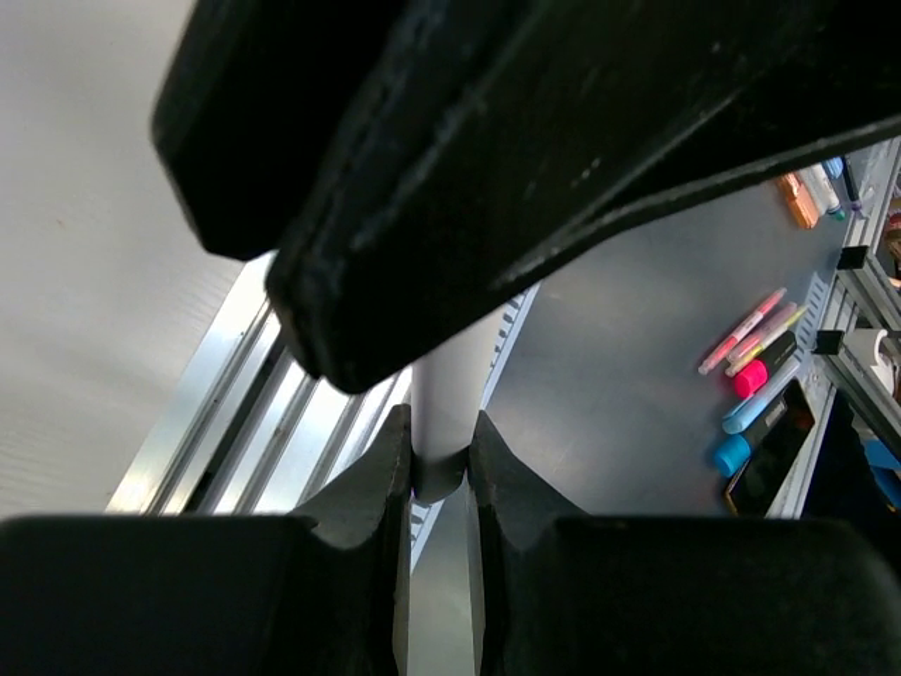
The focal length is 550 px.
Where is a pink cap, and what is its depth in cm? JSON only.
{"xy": [752, 376], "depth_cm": 50.9}
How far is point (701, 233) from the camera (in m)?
0.48
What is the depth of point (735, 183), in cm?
5.7
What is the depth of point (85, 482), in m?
0.24
